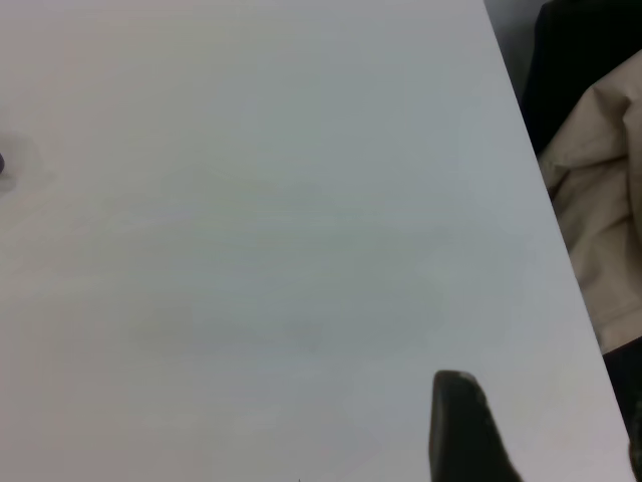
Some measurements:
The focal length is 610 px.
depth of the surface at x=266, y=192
about 569 mm
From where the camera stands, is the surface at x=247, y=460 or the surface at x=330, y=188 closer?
the surface at x=247, y=460
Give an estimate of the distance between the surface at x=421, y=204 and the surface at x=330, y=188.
about 87 mm
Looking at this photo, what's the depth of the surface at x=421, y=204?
about 569 mm
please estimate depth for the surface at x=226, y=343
about 492 mm
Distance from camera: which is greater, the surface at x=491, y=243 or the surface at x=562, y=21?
the surface at x=562, y=21
